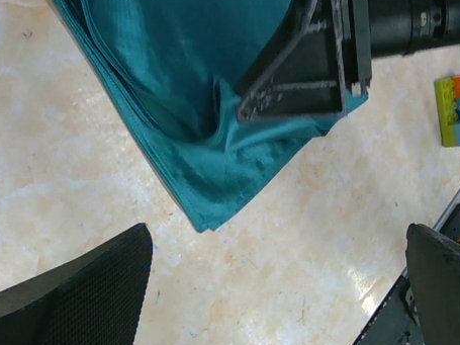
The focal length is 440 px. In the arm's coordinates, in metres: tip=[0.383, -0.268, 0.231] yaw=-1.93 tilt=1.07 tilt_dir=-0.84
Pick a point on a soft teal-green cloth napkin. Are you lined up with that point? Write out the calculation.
Soft teal-green cloth napkin: pixel (172, 2)
Spot straight below the gripper: (86, 211)
Error right in the picture ≈ 0.061 m
Error up in the picture ≈ 0.164 m
Picture right, in the arm's axes = (cos(yaw), sin(yaw)) = (cos(-1.93), sin(-1.93)) = (-0.352, -0.936)
Picture up, in the arm's axes = (-sin(yaw), cos(yaw)) = (0.936, -0.352)
Move = error right × picture right + error up × picture up = 0.061 × (-0.352, -0.936) + 0.164 × (0.936, -0.352) = (0.132, -0.115) m
Goal = tip + move = (0.383, -0.268) + (0.132, -0.115) = (0.515, -0.383) m
Length of the move = √(0.132² + (-0.115)²) = 0.175 m
Lined up (within 0.02 m)? 0.175 ≥ 0.02, so no
